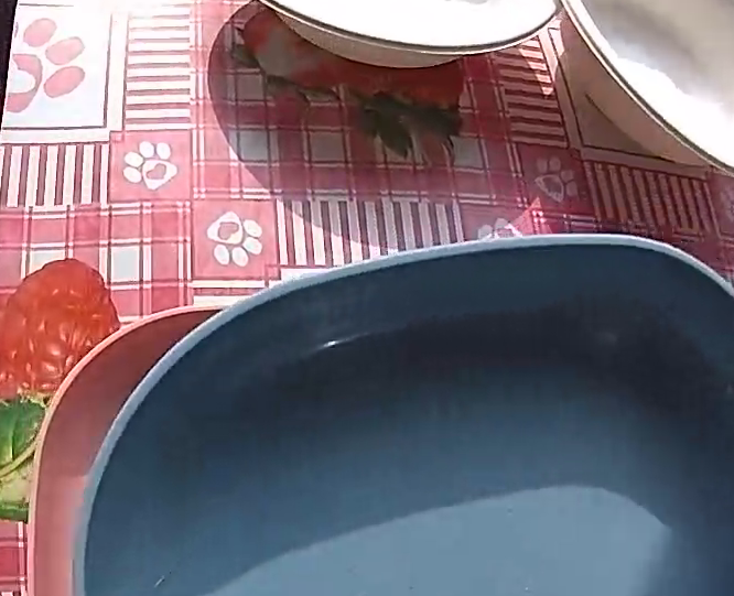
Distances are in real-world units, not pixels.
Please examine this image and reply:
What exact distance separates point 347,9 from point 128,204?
0.119 metres

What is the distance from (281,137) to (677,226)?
0.166 metres

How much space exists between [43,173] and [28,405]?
8.6cm

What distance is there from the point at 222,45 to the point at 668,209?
0.191 metres

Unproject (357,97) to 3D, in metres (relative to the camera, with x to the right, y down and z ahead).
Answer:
(-0.001, -0.078, 0.255)

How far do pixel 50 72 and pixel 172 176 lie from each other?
0.236 feet

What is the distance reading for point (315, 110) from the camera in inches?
9.84

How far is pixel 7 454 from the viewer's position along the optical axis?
0.631 feet

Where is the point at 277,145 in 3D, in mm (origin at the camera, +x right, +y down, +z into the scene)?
(-30, -56, 242)

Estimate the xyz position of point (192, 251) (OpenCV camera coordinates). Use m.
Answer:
(-0.058, -0.017, 0.224)

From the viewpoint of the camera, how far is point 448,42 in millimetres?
227

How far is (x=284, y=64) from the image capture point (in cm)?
25.4

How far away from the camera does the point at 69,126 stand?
9.12 inches

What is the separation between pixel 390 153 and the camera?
0.250m

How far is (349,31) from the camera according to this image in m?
0.220

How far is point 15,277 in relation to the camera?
211mm

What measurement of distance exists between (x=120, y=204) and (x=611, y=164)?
19.4cm

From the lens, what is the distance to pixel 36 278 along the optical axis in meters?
0.212
